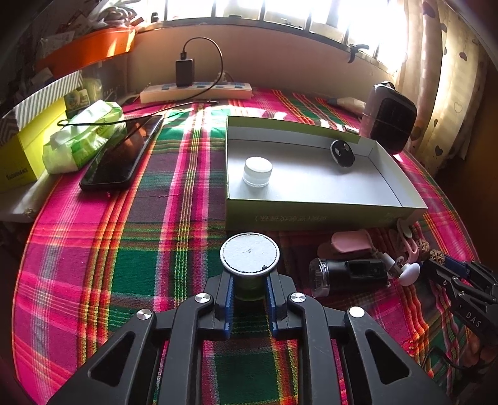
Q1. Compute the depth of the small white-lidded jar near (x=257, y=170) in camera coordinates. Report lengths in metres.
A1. 0.172

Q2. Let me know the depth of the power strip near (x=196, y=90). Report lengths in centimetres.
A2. 33.9

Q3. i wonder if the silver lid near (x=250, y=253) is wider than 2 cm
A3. Yes.

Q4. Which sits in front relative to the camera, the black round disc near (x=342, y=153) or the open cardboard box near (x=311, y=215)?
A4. open cardboard box

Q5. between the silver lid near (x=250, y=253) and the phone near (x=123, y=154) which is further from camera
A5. phone

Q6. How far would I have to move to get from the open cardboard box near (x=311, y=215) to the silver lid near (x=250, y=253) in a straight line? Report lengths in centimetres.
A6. 6.3

